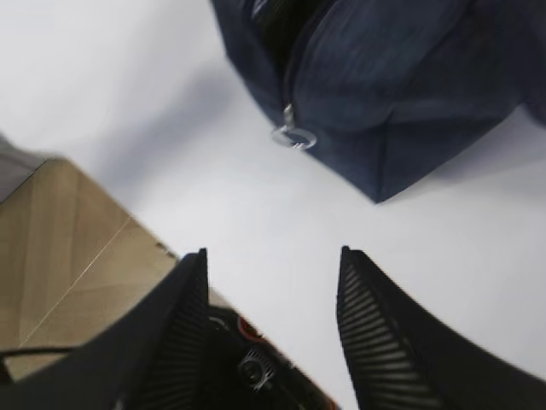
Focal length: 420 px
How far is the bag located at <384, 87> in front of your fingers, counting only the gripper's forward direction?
8.1 centimetres.

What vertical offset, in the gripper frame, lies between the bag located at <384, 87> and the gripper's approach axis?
3.8 centimetres up.

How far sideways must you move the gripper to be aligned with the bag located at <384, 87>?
5.1 centimetres to the right.

